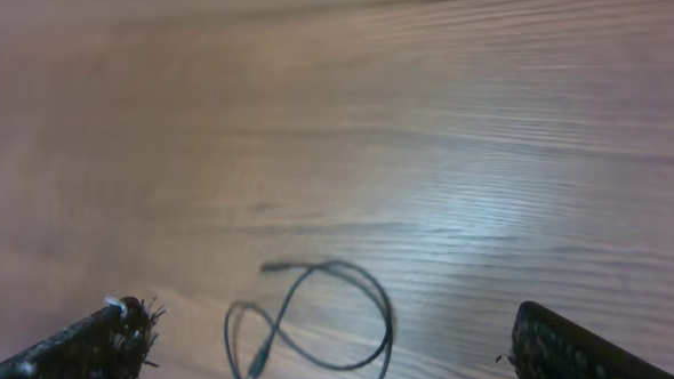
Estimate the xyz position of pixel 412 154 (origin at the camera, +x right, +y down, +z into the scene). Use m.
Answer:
(0.080, -0.037, 0.391)

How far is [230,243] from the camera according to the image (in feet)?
1.449

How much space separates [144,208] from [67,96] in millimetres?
267

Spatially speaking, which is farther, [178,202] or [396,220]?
[178,202]

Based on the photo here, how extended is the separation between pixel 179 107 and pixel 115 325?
48.1 centimetres

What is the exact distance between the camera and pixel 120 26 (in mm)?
580

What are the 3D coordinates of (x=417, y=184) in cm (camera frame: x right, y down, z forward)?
(8.3, -0.5, 38.4)

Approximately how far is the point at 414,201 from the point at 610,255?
0.175 meters

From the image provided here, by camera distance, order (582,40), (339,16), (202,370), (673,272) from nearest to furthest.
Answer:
1. (673,272)
2. (582,40)
3. (202,370)
4. (339,16)

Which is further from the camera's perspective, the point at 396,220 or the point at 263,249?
the point at 263,249

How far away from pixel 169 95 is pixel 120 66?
0.121 m

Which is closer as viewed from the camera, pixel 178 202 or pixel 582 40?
pixel 582 40

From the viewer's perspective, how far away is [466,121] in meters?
0.379

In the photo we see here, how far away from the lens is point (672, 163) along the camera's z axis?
31.7 cm

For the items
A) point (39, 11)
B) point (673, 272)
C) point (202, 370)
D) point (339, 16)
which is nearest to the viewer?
point (673, 272)

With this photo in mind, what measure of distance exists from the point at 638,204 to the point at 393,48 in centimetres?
28.1

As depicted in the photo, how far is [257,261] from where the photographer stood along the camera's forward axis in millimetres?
425

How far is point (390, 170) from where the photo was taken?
0.395 meters

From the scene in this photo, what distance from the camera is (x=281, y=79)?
18.19 inches

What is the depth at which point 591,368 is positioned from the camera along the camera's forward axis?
0.068 meters

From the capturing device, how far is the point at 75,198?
0.539 meters

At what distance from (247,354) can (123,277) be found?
0.206m

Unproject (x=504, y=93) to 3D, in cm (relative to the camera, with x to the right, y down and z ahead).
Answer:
(16.9, -9.8, 37.2)
